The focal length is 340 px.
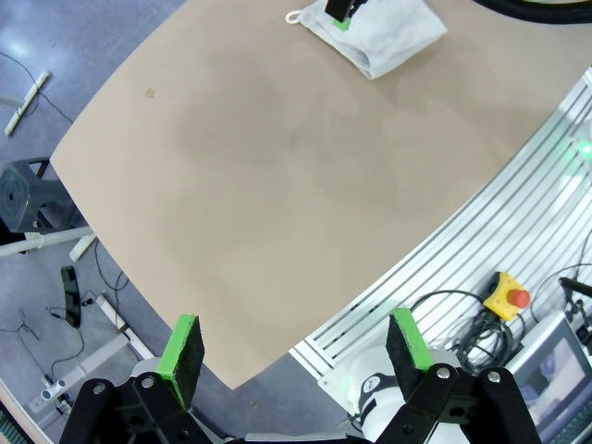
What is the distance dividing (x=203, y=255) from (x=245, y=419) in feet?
4.598

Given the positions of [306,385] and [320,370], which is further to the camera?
[306,385]

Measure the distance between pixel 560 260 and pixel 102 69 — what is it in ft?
6.648

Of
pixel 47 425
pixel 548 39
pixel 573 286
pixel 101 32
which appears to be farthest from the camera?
pixel 47 425

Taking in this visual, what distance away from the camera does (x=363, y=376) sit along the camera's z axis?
605 mm

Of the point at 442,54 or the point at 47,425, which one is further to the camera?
the point at 47,425

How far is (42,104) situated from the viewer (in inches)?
57.65

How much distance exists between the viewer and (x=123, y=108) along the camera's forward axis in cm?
53.1

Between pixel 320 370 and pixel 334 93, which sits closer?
pixel 334 93

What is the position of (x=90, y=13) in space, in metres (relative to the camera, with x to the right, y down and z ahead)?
(-1.180, -1.235, 1.382)

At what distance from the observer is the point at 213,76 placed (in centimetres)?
51.1

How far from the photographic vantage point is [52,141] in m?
1.480

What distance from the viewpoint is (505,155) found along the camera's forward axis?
48.1 centimetres

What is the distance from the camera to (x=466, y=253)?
25.14 inches

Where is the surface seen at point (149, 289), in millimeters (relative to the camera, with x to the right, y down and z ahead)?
(-263, 112, 561)

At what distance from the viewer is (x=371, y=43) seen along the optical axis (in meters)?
0.481

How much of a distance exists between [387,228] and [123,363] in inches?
65.53

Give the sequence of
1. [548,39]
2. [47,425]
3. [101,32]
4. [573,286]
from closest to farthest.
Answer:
[548,39] < [573,286] < [101,32] < [47,425]

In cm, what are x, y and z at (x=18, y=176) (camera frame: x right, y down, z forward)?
(-119.9, -22.5, 109.0)

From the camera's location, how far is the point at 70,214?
1.488 m

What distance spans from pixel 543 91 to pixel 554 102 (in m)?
0.031

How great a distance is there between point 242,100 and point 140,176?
22.1cm

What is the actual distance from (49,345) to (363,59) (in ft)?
7.425
